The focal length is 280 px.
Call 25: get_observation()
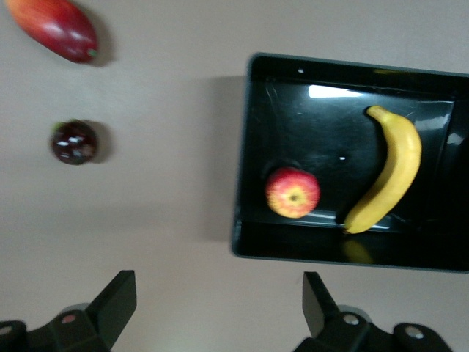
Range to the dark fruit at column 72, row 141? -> About 372 mm.
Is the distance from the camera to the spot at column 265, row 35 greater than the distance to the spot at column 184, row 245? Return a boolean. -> False
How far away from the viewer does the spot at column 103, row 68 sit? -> About 397 mm.
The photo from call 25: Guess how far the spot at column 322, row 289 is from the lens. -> About 130 mm.
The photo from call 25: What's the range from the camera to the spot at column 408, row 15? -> About 386 mm.
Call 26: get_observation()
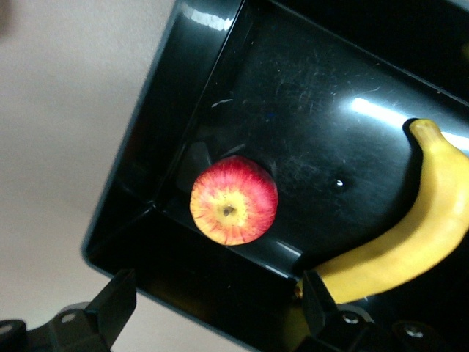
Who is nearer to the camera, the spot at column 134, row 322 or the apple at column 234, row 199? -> The apple at column 234, row 199.
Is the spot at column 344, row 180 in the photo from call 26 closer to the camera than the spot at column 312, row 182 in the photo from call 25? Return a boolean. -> True
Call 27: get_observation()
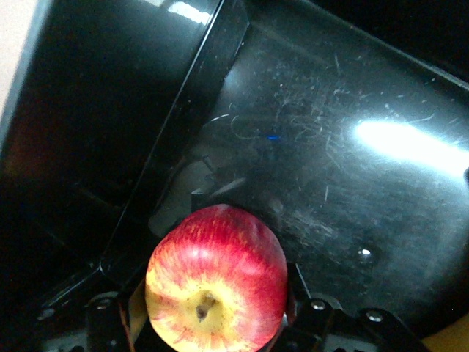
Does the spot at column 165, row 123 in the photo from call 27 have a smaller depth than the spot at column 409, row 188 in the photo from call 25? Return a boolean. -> True
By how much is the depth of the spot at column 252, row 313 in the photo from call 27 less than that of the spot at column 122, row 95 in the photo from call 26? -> 147 mm.
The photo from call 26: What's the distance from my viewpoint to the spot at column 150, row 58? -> About 260 mm.
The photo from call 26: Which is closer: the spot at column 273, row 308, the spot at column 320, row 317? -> The spot at column 320, row 317.
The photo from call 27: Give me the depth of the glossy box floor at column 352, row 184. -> About 169 mm.
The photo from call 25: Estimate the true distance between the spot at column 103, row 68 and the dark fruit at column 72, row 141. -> About 114 mm.
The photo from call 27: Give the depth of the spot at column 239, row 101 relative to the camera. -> About 171 mm.
